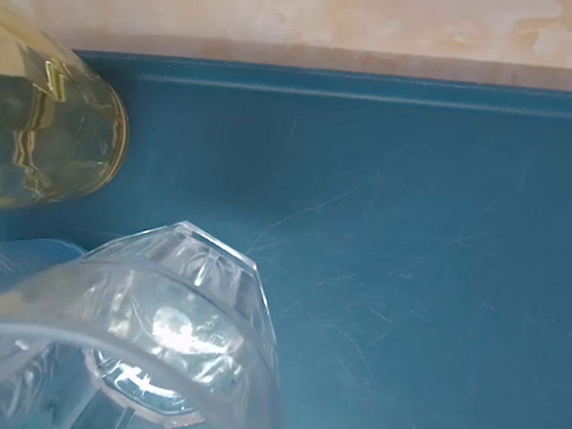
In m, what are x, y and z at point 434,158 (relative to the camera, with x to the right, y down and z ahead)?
(0.069, -0.025, 0.239)

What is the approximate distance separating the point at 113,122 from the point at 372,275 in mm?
138

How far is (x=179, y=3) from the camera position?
24.7 cm

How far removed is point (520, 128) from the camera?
236mm

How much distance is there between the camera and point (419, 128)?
0.238 m

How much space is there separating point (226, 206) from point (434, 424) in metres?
0.139

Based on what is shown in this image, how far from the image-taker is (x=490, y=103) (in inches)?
9.27

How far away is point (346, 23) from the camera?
0.242 metres

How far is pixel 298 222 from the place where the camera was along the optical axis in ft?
0.800

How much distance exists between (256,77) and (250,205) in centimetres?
5.8

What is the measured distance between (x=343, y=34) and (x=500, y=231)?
0.115 metres

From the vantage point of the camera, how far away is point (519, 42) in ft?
0.780

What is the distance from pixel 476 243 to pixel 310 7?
132mm

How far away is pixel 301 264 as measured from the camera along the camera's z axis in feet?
0.804

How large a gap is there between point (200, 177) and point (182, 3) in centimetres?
8.2

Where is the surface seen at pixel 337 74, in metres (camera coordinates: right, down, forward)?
(0.024, -0.063, 0.238)

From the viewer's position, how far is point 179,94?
9.61 inches

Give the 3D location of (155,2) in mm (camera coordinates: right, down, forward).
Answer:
(-65, -99, 248)
